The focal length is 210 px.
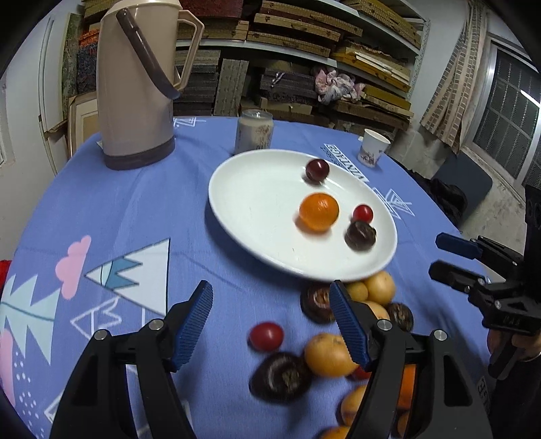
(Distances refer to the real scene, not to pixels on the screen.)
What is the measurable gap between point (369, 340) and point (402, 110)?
1.770m

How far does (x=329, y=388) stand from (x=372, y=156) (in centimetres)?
49.6

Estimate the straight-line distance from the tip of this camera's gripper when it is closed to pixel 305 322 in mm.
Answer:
77

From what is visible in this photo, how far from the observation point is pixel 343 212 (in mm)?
299

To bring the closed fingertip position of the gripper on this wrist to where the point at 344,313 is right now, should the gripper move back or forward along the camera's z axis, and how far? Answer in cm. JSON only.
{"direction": "back", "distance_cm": 3.9}

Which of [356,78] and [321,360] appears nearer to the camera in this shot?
[321,360]

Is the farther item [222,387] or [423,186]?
[423,186]

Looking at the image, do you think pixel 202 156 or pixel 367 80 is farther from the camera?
pixel 367 80

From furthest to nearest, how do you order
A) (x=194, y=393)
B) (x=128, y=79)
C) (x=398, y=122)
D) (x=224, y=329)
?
(x=398, y=122) > (x=128, y=79) > (x=224, y=329) > (x=194, y=393)

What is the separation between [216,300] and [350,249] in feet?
0.549

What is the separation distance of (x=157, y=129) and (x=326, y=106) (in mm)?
1279

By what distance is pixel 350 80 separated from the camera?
108.3 cm

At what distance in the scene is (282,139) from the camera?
18.54 inches

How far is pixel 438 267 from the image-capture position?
125 millimetres

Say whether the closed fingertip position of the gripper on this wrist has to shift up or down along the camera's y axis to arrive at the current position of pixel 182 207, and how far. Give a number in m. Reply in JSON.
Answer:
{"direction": "up", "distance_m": 0.065}

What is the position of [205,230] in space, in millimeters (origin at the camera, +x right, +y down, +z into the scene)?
(-77, 0, 234)

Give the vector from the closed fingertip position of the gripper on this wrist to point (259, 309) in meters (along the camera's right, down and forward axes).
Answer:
(-0.011, 0.038, 0.050)

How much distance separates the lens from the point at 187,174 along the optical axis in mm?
307

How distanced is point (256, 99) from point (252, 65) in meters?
0.276

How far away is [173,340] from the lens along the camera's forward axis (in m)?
0.067

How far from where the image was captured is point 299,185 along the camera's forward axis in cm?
32.5

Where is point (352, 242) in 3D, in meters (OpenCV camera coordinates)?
(0.104, 0.016, 0.253)

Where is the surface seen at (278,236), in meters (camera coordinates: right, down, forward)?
(0.008, 0.008, 0.238)

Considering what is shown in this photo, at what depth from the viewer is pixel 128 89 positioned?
0.670ft

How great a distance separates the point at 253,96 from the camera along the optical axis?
129.0cm

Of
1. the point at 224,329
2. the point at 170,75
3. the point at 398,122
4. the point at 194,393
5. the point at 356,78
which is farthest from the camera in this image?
the point at 398,122
